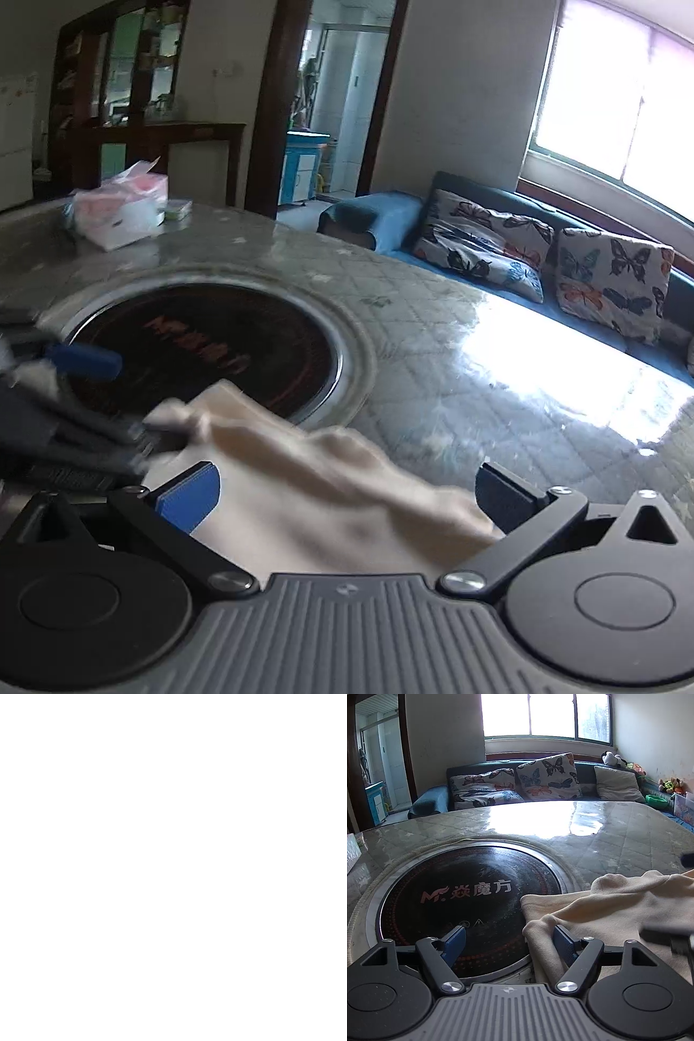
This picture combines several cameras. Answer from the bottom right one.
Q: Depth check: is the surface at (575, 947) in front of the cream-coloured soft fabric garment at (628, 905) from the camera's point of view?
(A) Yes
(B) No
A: (A) Yes
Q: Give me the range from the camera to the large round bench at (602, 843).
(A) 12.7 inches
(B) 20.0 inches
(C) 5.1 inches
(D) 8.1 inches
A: (A) 12.7 inches
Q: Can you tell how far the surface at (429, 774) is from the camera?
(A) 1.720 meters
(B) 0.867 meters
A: (A) 1.720 meters
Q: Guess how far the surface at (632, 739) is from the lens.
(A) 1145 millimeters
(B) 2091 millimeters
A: (B) 2091 millimeters
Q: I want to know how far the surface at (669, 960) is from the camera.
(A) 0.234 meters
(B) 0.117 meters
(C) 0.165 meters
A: (B) 0.117 meters
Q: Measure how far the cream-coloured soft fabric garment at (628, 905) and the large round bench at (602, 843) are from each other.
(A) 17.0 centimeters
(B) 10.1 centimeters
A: (A) 17.0 centimeters
